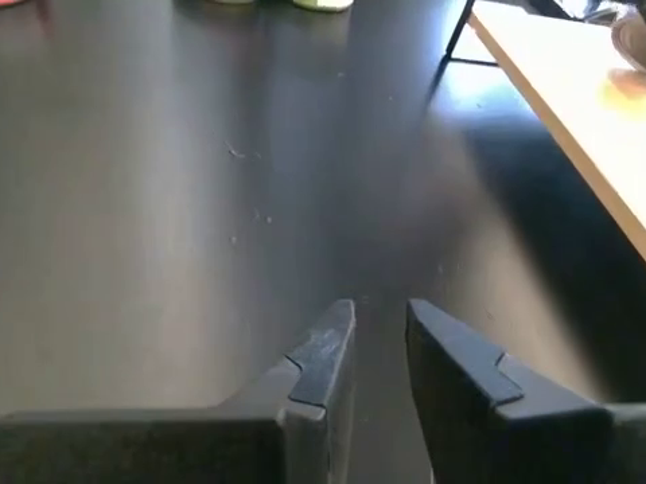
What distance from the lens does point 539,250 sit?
0.259m

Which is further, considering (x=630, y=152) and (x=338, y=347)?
(x=630, y=152)

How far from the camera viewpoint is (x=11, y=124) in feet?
0.767

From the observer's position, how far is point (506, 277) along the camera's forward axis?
0.239 metres

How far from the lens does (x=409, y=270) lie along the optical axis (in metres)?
0.228

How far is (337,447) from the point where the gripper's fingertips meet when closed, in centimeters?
4.3

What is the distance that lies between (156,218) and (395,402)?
140 mm

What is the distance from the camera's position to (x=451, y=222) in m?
0.258

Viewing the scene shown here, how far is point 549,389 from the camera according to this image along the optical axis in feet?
0.201

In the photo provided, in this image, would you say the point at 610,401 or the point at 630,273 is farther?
the point at 630,273

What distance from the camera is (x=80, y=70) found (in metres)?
0.273

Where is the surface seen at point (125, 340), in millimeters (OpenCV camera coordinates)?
(-77, 39, 176)

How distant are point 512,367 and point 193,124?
24.0cm

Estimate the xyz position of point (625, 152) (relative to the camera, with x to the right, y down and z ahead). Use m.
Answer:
(0.192, -0.057, 0.266)

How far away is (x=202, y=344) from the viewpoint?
18.1 centimetres

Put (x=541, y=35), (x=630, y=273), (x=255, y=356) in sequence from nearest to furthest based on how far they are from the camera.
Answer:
(x=255, y=356) → (x=630, y=273) → (x=541, y=35)

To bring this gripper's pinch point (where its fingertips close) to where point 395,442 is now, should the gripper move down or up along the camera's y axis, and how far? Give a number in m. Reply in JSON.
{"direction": "down", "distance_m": 0.061}

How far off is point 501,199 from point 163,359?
222mm

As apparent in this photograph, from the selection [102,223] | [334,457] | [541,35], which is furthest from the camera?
[541,35]

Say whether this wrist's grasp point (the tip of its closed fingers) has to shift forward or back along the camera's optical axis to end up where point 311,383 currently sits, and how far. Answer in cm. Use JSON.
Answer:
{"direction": "back", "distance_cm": 4.3}

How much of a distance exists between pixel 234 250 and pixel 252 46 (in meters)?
0.194

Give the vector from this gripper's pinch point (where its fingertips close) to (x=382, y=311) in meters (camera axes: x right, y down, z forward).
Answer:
(0.013, 0.014, 0.101)

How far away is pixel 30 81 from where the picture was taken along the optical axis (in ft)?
0.844

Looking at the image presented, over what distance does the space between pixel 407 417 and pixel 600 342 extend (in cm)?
12.4

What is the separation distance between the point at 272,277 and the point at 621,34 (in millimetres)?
329

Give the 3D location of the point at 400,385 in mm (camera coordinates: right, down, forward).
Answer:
(34, 62, 187)

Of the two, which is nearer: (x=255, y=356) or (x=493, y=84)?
(x=255, y=356)
